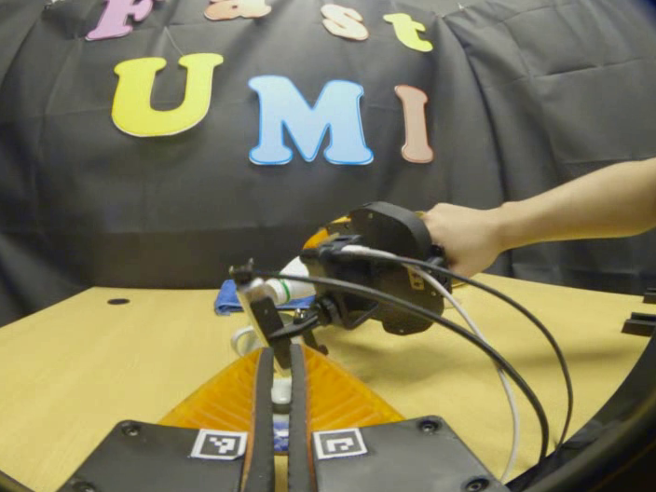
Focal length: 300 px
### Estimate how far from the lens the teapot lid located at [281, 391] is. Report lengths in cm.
Somewhere near 9.3 cm.

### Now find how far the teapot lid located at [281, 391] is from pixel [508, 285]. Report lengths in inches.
I'd say 30.9 in.

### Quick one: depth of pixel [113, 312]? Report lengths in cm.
Around 50.0 cm.

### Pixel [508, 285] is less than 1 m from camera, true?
Yes.

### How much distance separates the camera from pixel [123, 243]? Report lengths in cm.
It's about 67.0 cm away.

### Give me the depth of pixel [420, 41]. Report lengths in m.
Approximately 0.968 m.

